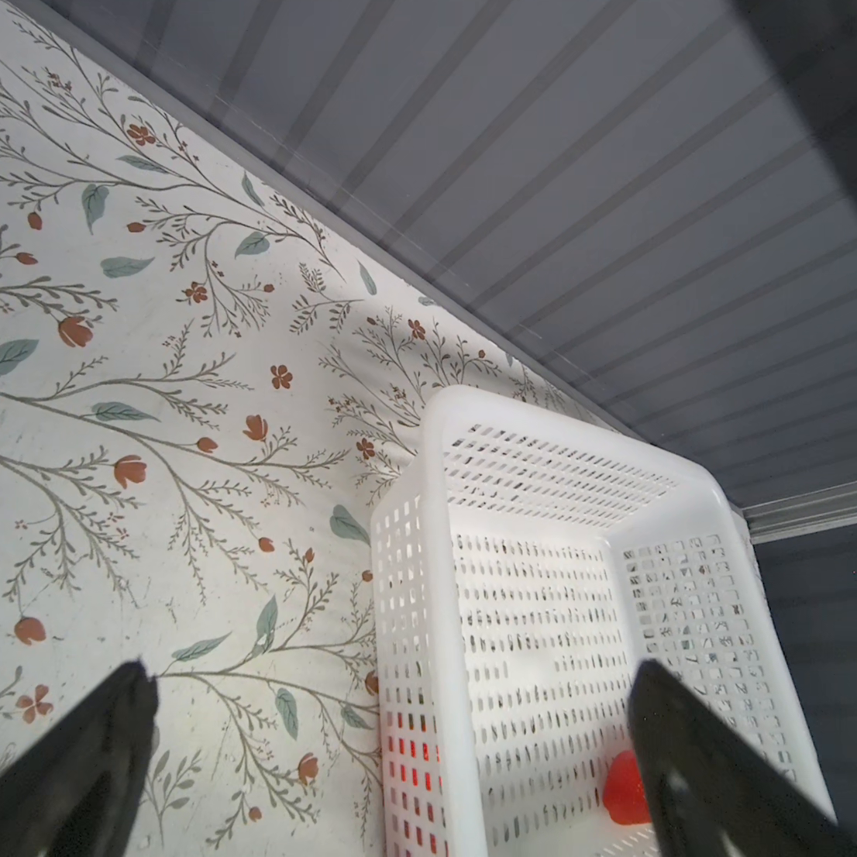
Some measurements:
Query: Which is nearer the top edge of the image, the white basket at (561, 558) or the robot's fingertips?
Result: The white basket at (561, 558).
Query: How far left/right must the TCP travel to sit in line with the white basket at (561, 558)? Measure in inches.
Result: 5.8 in right.
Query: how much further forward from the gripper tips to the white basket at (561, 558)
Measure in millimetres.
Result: 275 mm.
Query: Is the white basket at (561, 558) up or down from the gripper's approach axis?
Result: Down.
